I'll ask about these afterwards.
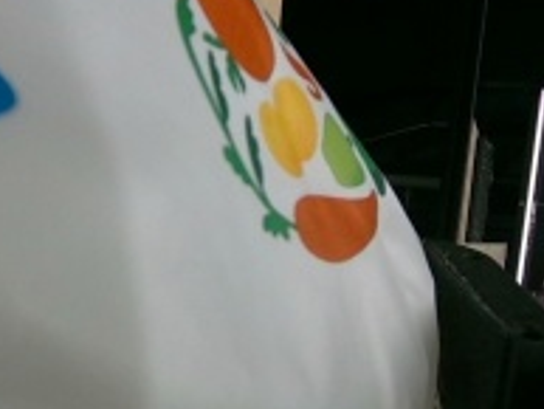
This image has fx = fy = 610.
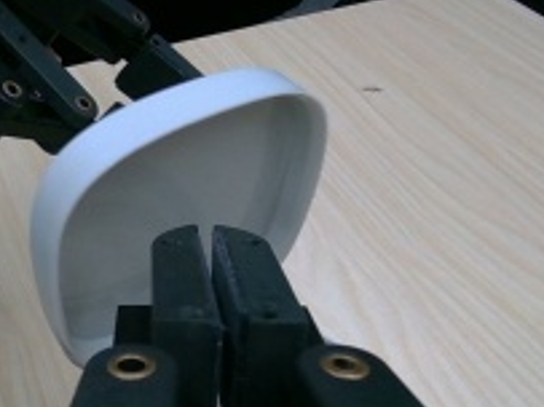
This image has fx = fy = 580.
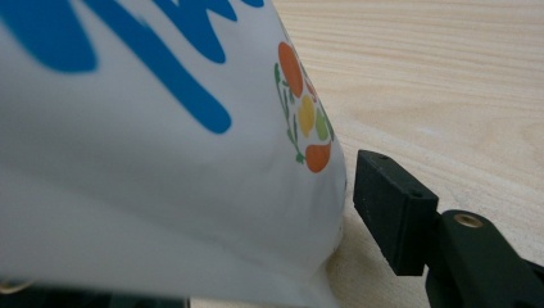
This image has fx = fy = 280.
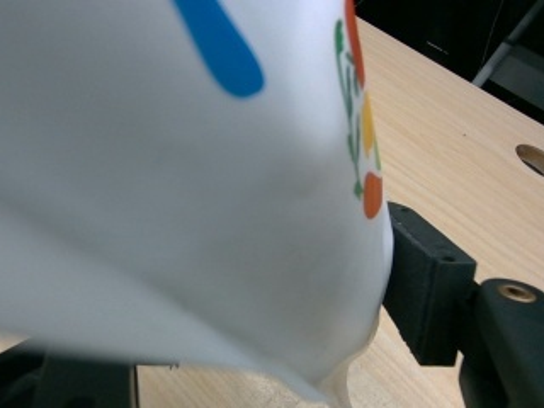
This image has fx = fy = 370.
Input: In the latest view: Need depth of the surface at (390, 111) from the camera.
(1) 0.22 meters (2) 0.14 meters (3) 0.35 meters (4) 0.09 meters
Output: 3
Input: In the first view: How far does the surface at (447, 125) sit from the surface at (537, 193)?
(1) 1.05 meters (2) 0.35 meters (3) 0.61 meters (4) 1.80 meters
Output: 2
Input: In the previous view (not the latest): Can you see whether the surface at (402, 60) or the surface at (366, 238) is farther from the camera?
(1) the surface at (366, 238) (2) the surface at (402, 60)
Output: 2
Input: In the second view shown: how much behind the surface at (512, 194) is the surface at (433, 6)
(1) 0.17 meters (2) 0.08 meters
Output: 1
